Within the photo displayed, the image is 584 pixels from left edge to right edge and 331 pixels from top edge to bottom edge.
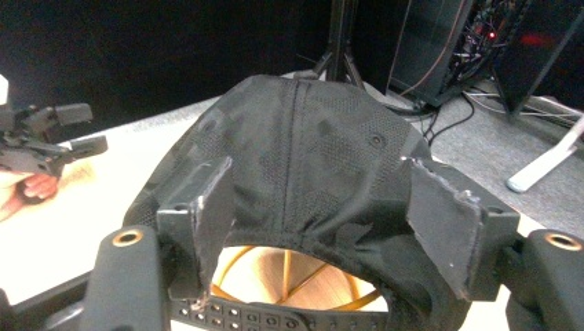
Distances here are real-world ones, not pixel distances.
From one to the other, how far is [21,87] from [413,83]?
5.523ft

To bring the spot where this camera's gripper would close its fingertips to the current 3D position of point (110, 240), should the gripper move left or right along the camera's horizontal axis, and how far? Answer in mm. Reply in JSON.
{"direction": "left", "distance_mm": 48}

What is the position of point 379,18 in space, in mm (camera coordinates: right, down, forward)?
(416, -692, 1409)

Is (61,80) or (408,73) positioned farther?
(408,73)

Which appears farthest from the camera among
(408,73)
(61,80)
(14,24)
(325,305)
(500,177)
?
(408,73)

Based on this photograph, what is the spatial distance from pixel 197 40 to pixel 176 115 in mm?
366

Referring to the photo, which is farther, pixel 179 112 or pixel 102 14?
pixel 179 112

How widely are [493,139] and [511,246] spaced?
1.753 meters

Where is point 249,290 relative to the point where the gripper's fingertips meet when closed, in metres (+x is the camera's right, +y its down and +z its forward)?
(-0.055, 0.133, 0.220)

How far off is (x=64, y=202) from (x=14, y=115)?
0.418ft

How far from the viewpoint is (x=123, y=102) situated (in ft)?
4.287

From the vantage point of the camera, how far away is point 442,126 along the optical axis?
159.3cm

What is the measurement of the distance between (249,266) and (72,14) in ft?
3.810

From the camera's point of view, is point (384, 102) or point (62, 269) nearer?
point (62, 269)

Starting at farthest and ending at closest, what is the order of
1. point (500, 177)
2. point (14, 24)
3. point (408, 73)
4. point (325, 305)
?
point (408, 73), point (500, 177), point (14, 24), point (325, 305)

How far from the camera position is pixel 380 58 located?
4.995ft

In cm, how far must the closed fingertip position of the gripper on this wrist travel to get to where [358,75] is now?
154.8

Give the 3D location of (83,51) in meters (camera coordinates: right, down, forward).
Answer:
(-0.769, -0.419, 1.097)

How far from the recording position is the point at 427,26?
4.452 ft

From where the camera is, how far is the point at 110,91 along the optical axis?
124.4 centimetres

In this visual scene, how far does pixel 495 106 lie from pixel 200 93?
1661 millimetres

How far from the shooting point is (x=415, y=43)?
1.441m

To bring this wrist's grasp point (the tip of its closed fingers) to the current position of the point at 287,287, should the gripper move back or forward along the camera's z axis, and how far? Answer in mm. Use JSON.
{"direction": "forward", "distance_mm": 216}

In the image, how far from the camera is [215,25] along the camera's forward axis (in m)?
1.338

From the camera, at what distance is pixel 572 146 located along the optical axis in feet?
4.461

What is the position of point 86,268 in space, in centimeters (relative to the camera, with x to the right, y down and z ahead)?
(-24.3, 12.2, 35.2)

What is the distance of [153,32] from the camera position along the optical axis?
1204mm
